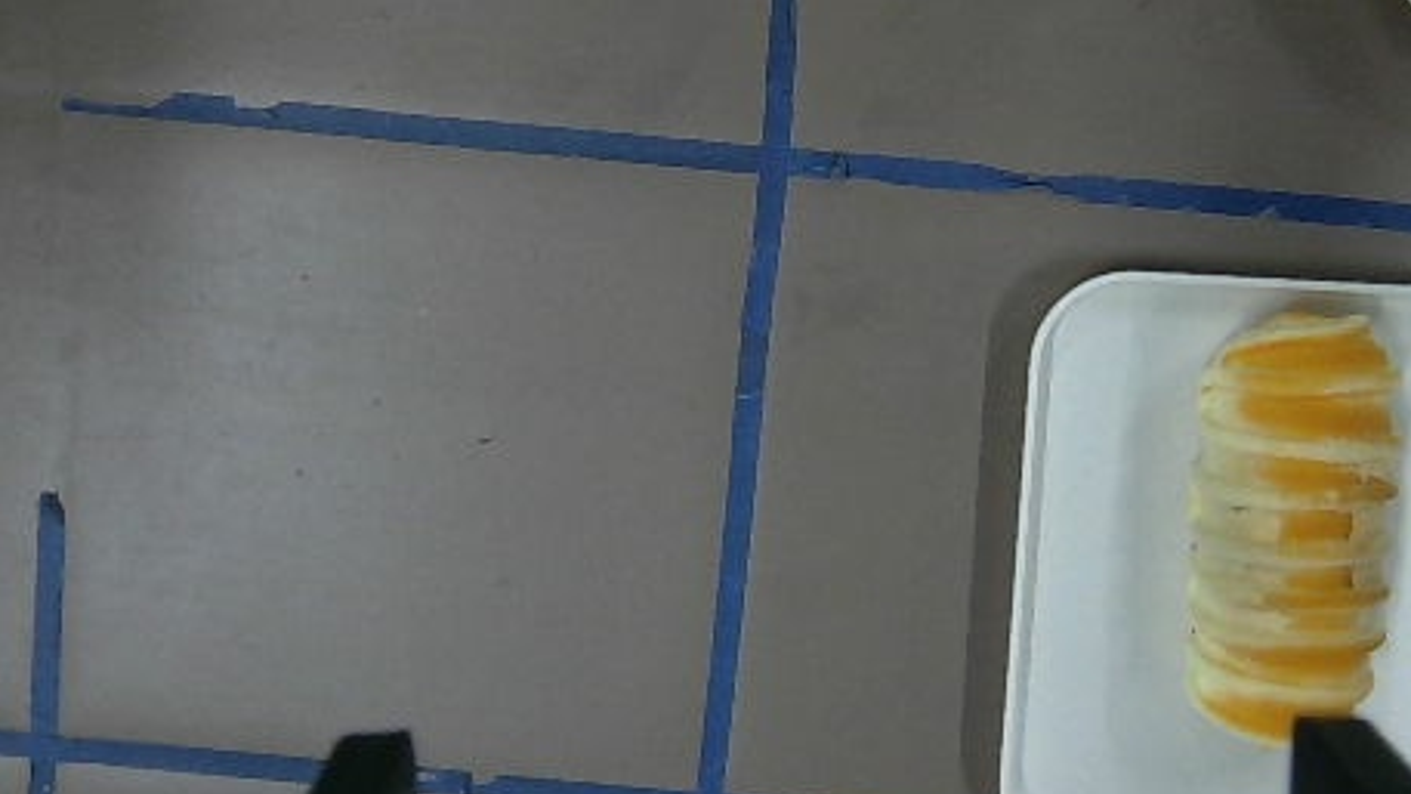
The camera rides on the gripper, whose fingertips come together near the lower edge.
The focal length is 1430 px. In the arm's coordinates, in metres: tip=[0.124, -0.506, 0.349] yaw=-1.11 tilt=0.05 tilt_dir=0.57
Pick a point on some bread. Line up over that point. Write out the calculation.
Bread: pixel (1292, 523)
Spot straight below the gripper: (782, 360)
Offset right in the image ≈ 0.168 m
Offset up in the image ≈ -0.053 m
Image right, in the arm's axes = (cos(yaw), sin(yaw)) = (cos(-1.11), sin(-1.11)) = (0.445, -0.896)
Image up, in the arm's axes = (-sin(yaw), cos(yaw)) = (0.896, 0.445)
Move = offset right * image right + offset up * image up = 0.168 * (0.445, -0.896) + (-0.053) * (0.896, 0.445) = (0.027, -0.174) m
Target = tip + move = (0.124, -0.506) + (0.027, -0.174) = (0.151, -0.680) m
Length of the move = sqrt(0.027^2 + (-0.174)^2) = 0.176 m
Already lined up (within 0.02 m)? 0.176 >= 0.02, so no
